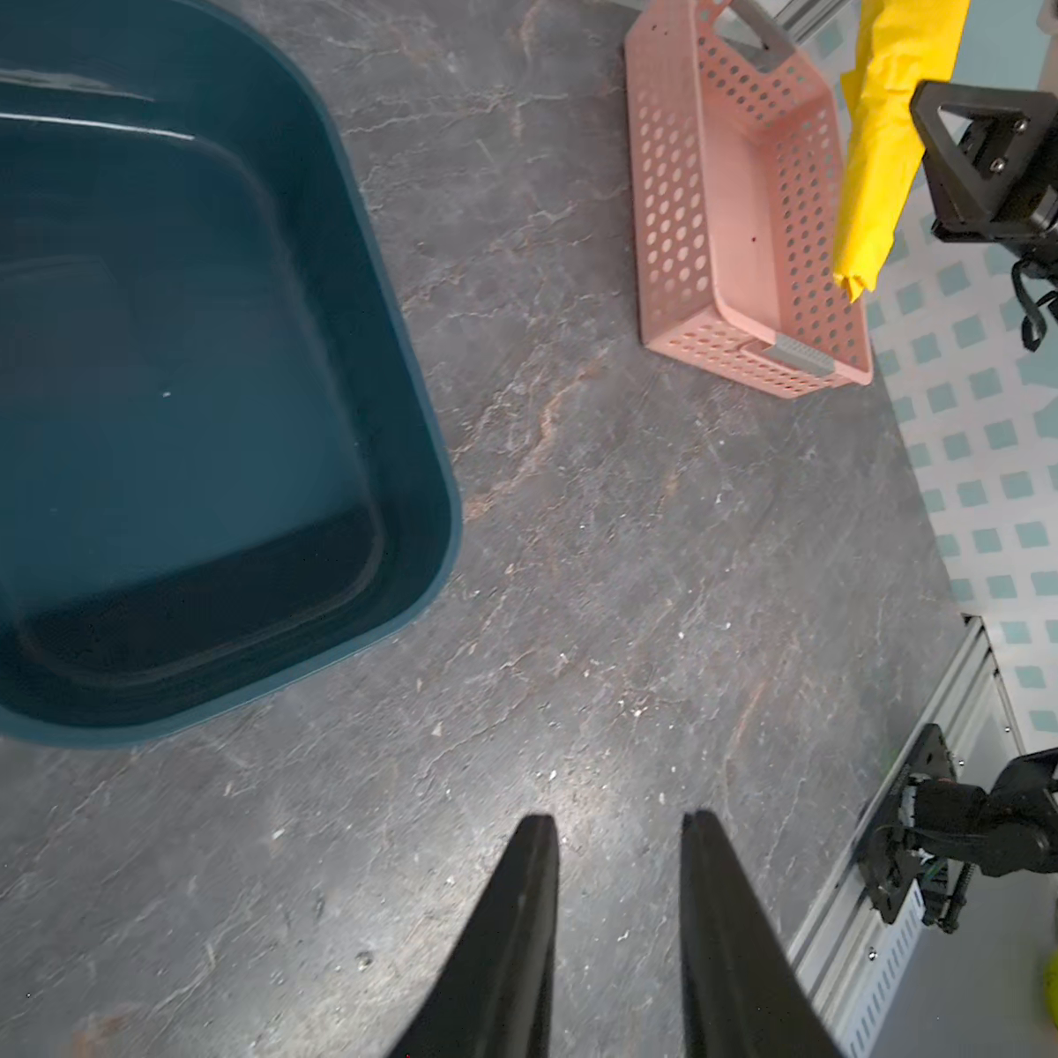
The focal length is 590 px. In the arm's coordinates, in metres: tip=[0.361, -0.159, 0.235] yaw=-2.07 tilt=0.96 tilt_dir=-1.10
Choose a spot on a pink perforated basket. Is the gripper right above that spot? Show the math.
Pink perforated basket: pixel (763, 343)
Going straight down, the gripper lands at: (295, 750)
Offset right in the picture ≈ 0.252 m
Offset up in the picture ≈ 0.243 m
Picture right, in the arm's axes = (cos(yaw), sin(yaw)) = (cos(-2.07), sin(-2.07)) = (-0.479, -0.878)
Picture up, in the arm's axes = (-sin(yaw), cos(yaw)) = (0.878, -0.479)
Move = offset right × picture right + offset up × picture up = 0.252 × (-0.479, -0.878) + 0.243 × (0.878, -0.479) = (0.093, -0.338) m
Goal = tip + move = (0.361, -0.159) + (0.093, -0.338) = (0.454, -0.497) m
Distance to move = √(0.093² + (-0.338)²) = 0.351 m
Lined up (within 0.02 m)? 0.351 ≥ 0.02, so no
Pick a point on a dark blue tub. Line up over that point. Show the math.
Dark blue tub: pixel (81, 306)
Going straight down, the gripper lands at: (295, 750)
Offset right in the picture ≈ -0.101 m
Offset up in the picture ≈ 0.164 m
Picture right, in the arm's axes = (cos(yaw), sin(yaw)) = (cos(-2.07), sin(-2.07)) = (-0.479, -0.878)
Picture up, in the arm's axes = (-sin(yaw), cos(yaw)) = (0.878, -0.479)
Move = offset right × picture right + offset up × picture up = -0.101 × (-0.479, -0.878) + 0.164 × (0.878, -0.479) = (0.192, 0.010) m
Goal = tip + move = (0.361, -0.159) + (0.192, 0.010) = (0.553, -0.149) m
Distance to move = √(0.192² + 0.010²) = 0.192 m
Lined up already (within 0.02 m)? 0.192 ≥ 0.02, so no
